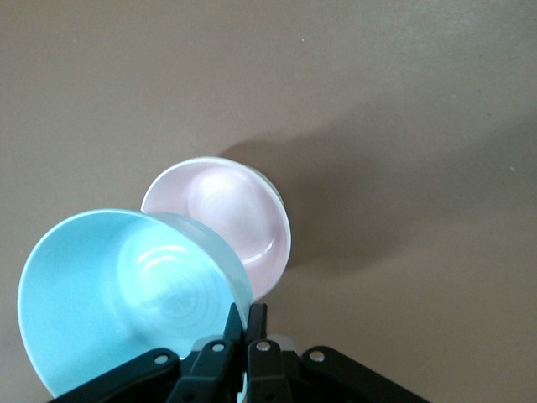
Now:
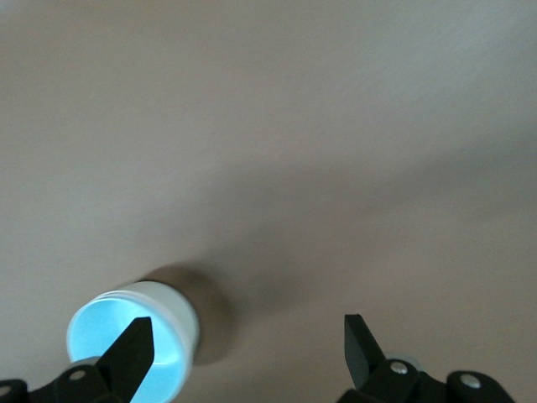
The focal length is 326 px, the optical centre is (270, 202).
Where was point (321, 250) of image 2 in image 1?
[462, 91]
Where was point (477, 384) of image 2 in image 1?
on the gripper
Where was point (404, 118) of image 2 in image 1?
out of view
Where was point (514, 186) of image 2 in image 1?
out of view
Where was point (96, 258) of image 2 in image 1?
[154, 144]
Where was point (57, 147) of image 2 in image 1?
out of view
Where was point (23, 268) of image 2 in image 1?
[64, 171]
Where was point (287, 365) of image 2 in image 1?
[408, 260]
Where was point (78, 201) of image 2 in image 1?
[128, 69]
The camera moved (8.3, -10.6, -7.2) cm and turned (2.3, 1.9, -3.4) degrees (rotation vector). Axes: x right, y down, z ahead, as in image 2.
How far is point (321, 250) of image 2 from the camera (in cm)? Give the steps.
Match in image 1: (462, 91)
Lens distortion: small
Corrected for the turn = (462, 91) rotated by (-2.3, -1.9, 3.4) degrees = (451, 118)
Shift in y = 118 - 250 = -132 px
Pixels from centre = 118 - 202 = -84 px
Depth = (focal length · move down - pixels from centre · move ahead) / shift = (326 · (-10.6) - (-84) · (-7.2)) / (-132) = (-3455.6 - 604.8) / (-132) = -4060.4 / (-132) = 30.8 cm
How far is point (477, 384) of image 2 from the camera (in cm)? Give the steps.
Match in image 1: it moves with the camera, so can't triangulate
Depth ≈ 9.2 cm
